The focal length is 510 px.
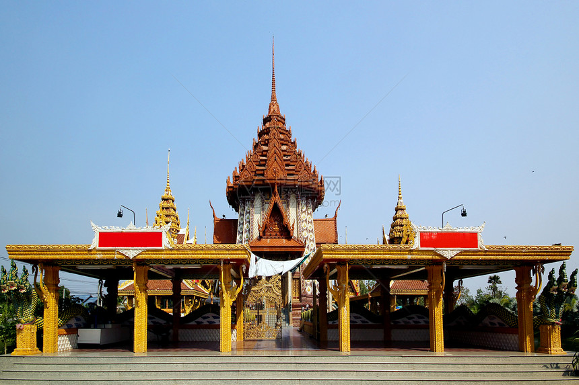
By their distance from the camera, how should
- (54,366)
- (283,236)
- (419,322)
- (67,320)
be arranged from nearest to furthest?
(54,366) → (67,320) → (419,322) → (283,236)

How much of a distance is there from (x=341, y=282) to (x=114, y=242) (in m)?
6.49

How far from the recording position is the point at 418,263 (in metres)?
14.8

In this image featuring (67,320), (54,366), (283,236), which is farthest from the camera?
(283,236)

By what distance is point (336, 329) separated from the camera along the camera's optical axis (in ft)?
59.6

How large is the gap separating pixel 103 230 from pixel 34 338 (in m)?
3.68

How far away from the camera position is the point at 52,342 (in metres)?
14.6

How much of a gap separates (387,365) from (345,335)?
1550 mm

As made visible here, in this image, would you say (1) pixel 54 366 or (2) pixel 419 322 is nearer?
(1) pixel 54 366

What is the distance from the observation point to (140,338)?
14430mm

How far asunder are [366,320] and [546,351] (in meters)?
6.41

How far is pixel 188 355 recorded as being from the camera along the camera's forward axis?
13.6 metres

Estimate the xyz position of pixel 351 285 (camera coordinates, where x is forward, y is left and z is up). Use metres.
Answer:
(32.47, -3.99, -5.95)

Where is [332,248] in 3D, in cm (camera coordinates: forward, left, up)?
(1405, -120, -155)

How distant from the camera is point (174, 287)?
19.1 meters

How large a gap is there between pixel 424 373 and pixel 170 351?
725 cm

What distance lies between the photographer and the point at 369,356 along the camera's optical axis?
13.3m

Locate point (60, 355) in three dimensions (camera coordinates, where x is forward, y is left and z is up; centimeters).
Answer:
(1375, 620, -444)

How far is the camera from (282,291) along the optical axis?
107 feet

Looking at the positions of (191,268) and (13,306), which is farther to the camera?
(191,268)

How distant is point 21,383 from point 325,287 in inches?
388

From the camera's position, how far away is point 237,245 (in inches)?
568

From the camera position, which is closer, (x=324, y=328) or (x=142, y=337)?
(x=142, y=337)
